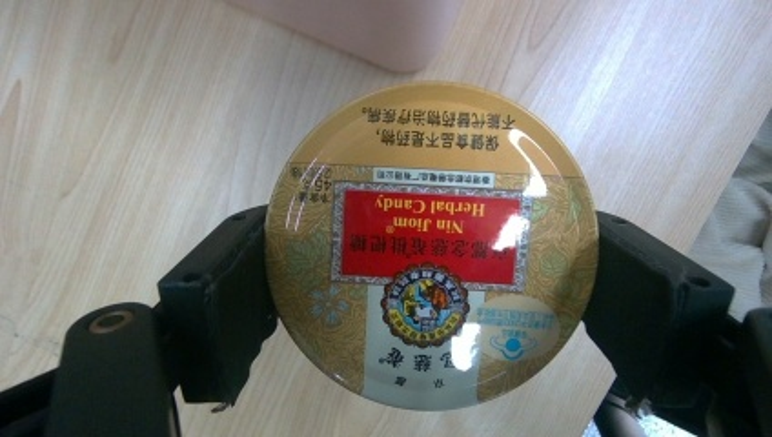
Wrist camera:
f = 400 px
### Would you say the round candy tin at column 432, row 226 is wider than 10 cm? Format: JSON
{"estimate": false}

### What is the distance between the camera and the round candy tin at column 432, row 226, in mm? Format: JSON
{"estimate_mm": 81}

